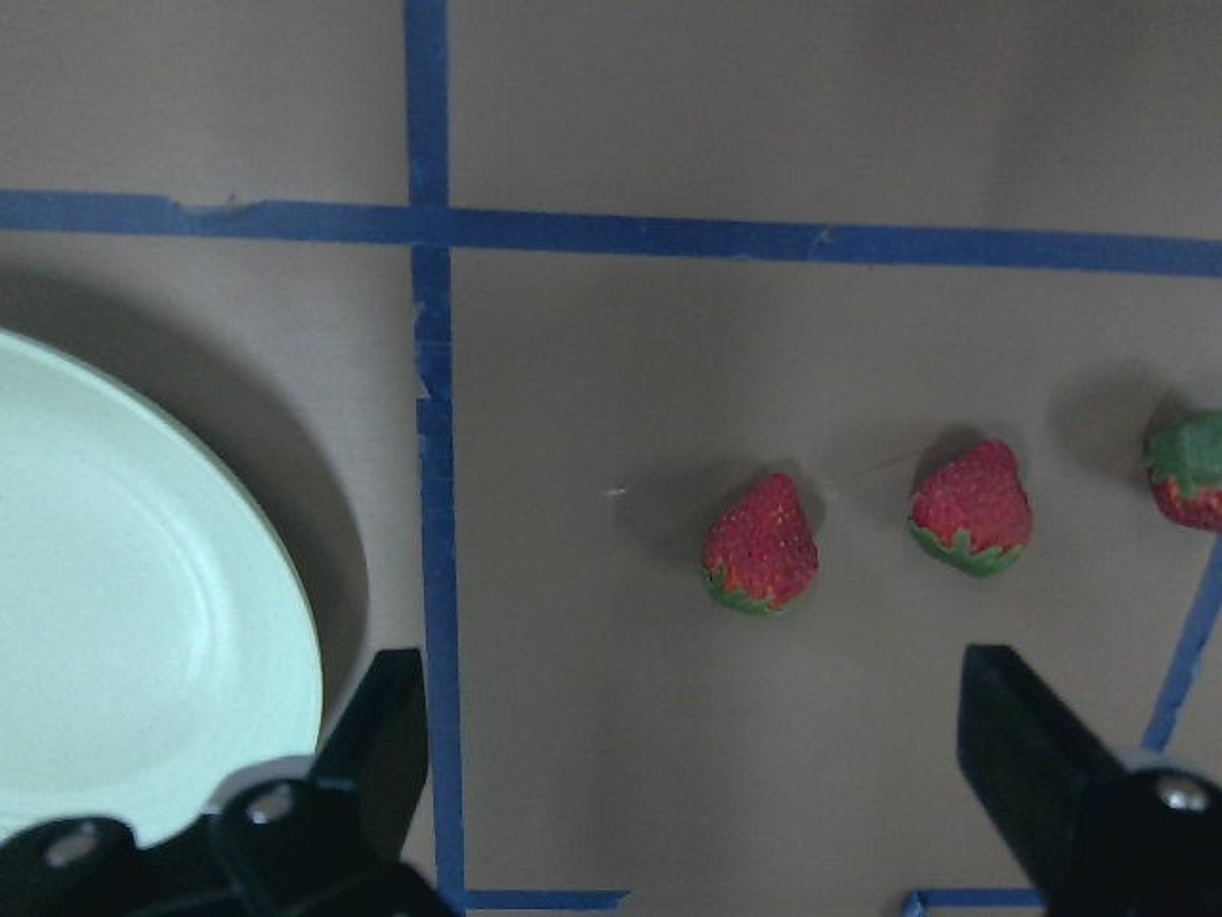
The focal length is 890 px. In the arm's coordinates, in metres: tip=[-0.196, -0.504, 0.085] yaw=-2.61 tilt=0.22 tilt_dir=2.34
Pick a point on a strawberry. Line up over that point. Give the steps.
Strawberry: pixel (760, 554)
Going straight down, the gripper lands at: (655, 451)
Gap right in the image ≈ 0.026 m
Gap up in the image ≈ -0.020 m
Image right, in the arm's axes = (cos(yaw), sin(yaw)) = (cos(-2.61), sin(-2.61)) = (-0.862, -0.507)
Image up, in the arm's axes = (-sin(yaw), cos(yaw)) = (0.507, -0.862)
Move = gap right × image right + gap up × image up = 0.026 × (-0.862, -0.507) + (-0.020) × (0.507, -0.862) = (-0.033, 0.004) m
New position = tip + move = (-0.196, -0.504) + (-0.033, 0.004) = (-0.229, -0.500) m
Distance to move = √((-0.033)² + 0.004²) = 0.033 m
Lined up before the move (within 0.02 m)? 0.033 ≥ 0.02, so no
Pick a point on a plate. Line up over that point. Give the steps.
Plate: pixel (159, 644)
Going straight down, the gripper lands at: (655, 451)
Gap right in the image ≈ -0.146 m
Gap up in the image ≈ -0.052 m
Image right, in the arm's axes = (cos(yaw), sin(yaw)) = (cos(-2.61), sin(-2.61)) = (-0.862, -0.507)
Image up, in the arm's axes = (-sin(yaw), cos(yaw)) = (0.507, -0.862)
Move = gap right × image right + gap up × image up = -0.146 × (-0.862, -0.507) + (-0.052) × (0.507, -0.862) = (0.099, 0.119) m
New position = tip + move = (-0.196, -0.504) + (0.099, 0.119) = (-0.097, -0.385) m
Distance to move = √(0.099² + 0.119²) = 0.155 m
Lined up before the move (within 0.02 m)? 0.155 ≥ 0.02, so no
